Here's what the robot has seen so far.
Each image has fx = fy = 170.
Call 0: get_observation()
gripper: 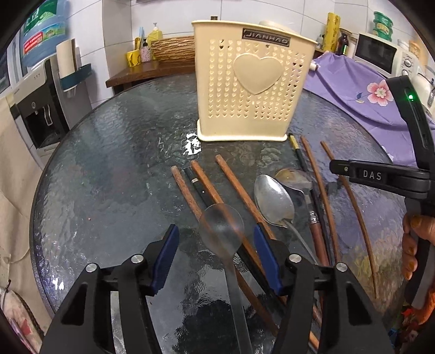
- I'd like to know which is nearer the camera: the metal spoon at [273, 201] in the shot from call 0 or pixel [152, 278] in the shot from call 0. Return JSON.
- {"estimate": "pixel [152, 278] in the shot from call 0"}
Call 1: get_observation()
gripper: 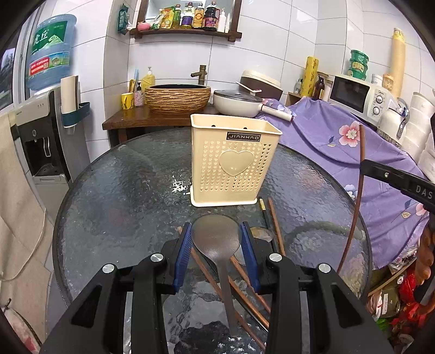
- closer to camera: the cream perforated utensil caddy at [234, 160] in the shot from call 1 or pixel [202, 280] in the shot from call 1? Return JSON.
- {"estimate": "pixel [202, 280] in the shot from call 1"}
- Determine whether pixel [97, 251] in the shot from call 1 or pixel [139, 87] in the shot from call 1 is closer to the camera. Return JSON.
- {"estimate": "pixel [97, 251] in the shot from call 1"}
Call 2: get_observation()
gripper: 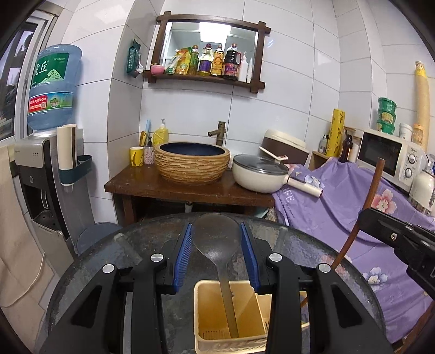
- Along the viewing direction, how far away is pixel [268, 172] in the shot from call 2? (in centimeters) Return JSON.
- {"estimate_cm": 69.2}
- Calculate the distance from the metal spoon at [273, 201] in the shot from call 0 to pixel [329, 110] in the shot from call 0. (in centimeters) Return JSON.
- {"estimate_cm": 41.3}
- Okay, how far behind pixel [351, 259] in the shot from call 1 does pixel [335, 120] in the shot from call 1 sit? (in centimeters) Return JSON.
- {"estimate_cm": 52.5}
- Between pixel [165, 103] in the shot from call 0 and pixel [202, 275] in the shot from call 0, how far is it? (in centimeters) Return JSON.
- {"estimate_cm": 32.1}
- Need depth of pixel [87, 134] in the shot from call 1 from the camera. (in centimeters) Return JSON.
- {"estimate_cm": 72.1}
